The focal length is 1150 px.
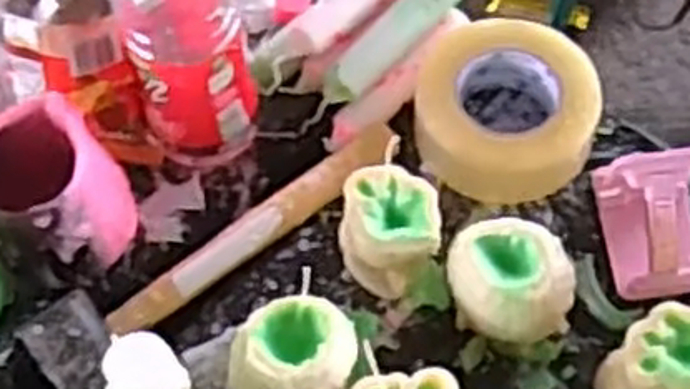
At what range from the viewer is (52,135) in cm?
73.8

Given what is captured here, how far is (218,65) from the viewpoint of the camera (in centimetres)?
76.5

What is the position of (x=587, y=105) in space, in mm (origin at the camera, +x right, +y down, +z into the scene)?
(175, -64, 815)

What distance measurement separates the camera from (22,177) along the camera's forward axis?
2.472 feet

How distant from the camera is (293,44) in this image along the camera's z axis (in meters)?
0.854

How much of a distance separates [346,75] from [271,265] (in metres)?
0.150

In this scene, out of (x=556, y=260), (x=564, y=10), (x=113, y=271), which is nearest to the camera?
(x=556, y=260)

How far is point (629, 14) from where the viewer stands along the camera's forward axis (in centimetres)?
175.0

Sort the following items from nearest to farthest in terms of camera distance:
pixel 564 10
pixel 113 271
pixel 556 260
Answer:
pixel 556 260
pixel 113 271
pixel 564 10

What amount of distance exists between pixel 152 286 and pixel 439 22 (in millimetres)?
286

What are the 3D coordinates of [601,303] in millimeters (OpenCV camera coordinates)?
(179, 76, 790)

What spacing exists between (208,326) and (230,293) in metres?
0.028

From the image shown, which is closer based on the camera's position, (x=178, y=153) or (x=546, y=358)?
(x=546, y=358)

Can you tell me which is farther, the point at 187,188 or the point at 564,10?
the point at 564,10

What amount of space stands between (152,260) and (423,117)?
0.217 metres

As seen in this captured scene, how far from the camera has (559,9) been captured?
64.63 inches

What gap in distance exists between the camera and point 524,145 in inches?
31.87

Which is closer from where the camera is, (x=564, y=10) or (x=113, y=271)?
(x=113, y=271)

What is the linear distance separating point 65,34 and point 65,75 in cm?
2.9

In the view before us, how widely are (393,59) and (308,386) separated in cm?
27.4

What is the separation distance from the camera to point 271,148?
2.856 ft

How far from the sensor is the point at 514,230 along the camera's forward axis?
2.406 feet

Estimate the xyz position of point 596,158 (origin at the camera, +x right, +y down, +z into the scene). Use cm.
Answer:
(18.6, -2.7, 84.0)
